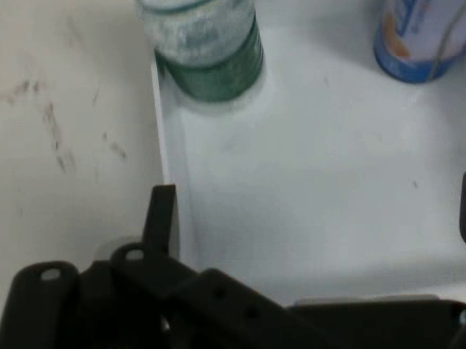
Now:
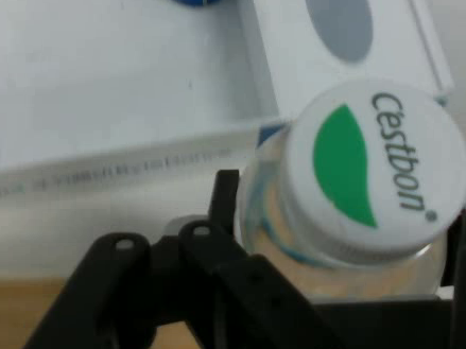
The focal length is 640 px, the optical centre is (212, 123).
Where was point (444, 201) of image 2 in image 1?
out of view
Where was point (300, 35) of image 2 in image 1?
out of view
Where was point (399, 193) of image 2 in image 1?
out of view
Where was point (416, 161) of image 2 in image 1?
out of view
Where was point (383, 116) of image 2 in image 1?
out of view
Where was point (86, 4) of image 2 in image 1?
[285, 79]
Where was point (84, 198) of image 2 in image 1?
hidden
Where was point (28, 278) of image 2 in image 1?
out of view
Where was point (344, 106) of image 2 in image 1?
out of view
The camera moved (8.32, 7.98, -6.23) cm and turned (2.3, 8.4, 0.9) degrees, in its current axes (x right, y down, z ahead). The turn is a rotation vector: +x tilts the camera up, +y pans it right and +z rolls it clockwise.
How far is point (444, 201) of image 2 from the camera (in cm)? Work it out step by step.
Same point in image 1: out of view, so can't triangulate
Depth ~ 12.8 cm
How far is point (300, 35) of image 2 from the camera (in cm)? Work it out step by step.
Same point in image 1: out of view, so can't triangulate
Depth ~ 41.4 cm
